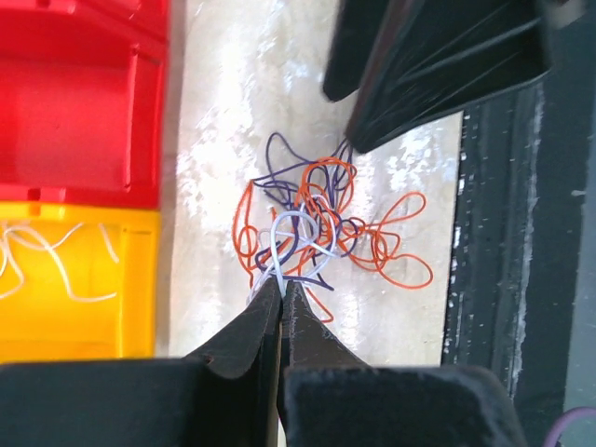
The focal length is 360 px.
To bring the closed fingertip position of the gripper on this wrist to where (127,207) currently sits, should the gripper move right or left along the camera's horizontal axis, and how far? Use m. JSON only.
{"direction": "left", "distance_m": 0.111}

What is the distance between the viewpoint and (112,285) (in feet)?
0.943

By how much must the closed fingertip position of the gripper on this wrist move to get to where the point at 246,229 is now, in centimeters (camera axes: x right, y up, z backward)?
(-3.9, 2.2, -14.9)

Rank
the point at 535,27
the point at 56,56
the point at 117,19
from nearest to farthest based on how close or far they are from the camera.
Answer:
1. the point at 535,27
2. the point at 117,19
3. the point at 56,56

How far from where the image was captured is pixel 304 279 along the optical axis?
293mm

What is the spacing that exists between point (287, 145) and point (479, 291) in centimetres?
20.5

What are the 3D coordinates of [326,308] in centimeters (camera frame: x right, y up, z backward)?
(1.9, -6.9, -30.4)

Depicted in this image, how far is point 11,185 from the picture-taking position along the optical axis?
0.208 m

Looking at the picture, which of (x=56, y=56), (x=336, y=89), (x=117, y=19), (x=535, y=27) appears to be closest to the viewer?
(x=535, y=27)

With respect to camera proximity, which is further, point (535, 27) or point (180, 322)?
point (180, 322)

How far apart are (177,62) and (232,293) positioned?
192 mm

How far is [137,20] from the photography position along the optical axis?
24.0cm

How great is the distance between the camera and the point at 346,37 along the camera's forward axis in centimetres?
17.2

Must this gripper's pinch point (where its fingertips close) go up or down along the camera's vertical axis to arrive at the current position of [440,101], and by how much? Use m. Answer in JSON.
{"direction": "up", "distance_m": 0.076}

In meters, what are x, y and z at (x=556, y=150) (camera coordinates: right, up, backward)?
(0.216, 0.065, -0.307)

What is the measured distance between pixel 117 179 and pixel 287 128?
0.463 feet

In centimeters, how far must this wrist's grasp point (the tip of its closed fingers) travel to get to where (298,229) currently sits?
14.9

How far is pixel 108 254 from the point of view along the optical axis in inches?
11.29

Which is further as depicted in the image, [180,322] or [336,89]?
[180,322]

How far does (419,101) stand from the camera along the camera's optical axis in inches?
5.82

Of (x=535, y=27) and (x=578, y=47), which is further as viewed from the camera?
(x=578, y=47)

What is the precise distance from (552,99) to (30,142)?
42.9 centimetres

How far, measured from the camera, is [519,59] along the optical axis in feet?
0.437

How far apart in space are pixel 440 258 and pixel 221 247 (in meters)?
0.185

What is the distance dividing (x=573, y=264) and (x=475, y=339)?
0.107m

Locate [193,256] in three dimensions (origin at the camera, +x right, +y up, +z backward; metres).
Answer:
(-0.090, -0.024, -0.295)

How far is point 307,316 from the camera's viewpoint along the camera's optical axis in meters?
0.103
